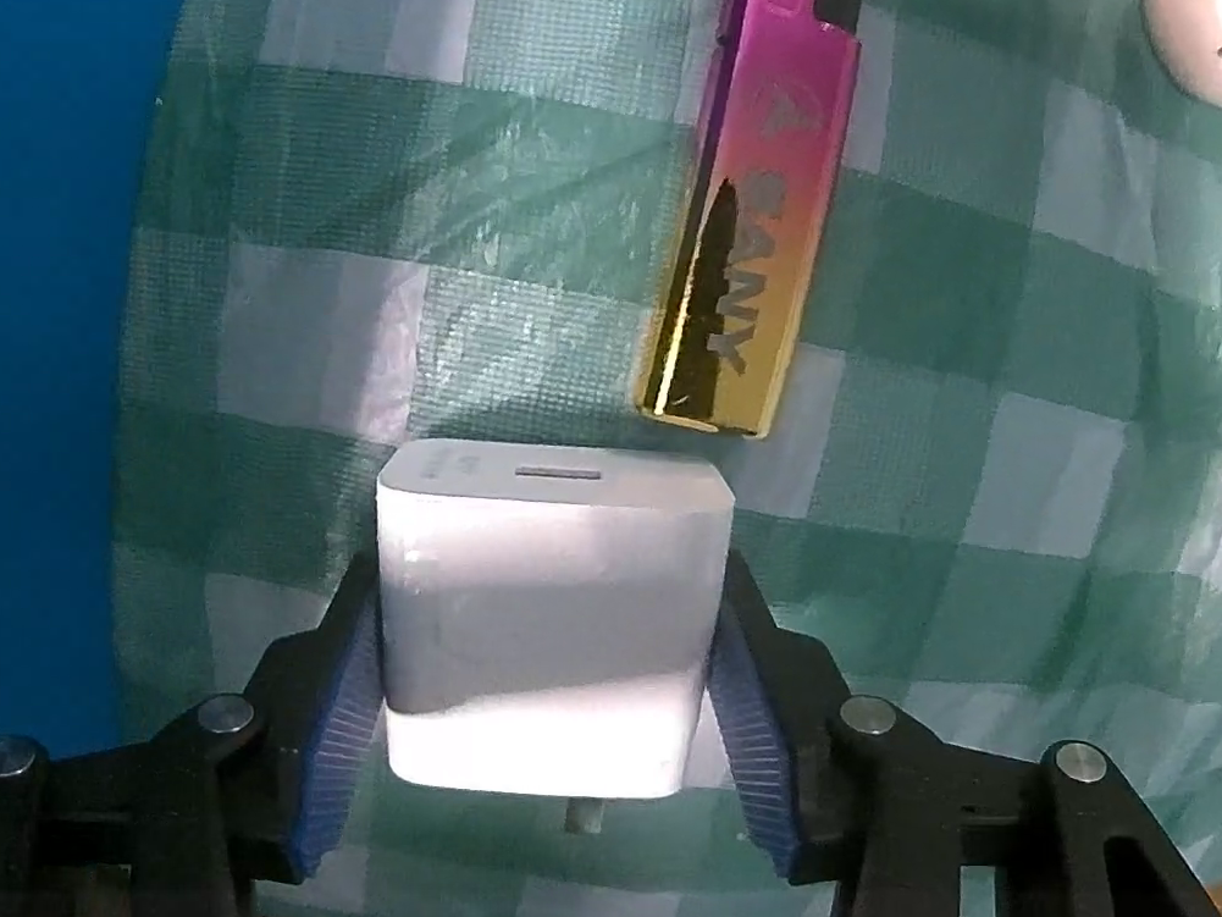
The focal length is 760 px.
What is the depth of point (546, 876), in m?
0.130
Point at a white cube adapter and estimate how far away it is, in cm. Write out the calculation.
Pixel: (546, 607)
Edge pixels: (378, 606), (713, 640)
Size in pixels = sqrt((713 - 378)^2 + (640 - 606)^2) = 337 px
Real size: about 4.8 cm
Distance from the camera = focal length * real size / size in pixels = 760 * 4.8 / 337 = 10.8 cm
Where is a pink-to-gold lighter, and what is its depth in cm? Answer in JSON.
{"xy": [746, 193], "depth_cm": 10.1}
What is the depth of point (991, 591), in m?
0.118
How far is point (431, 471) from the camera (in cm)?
10.4
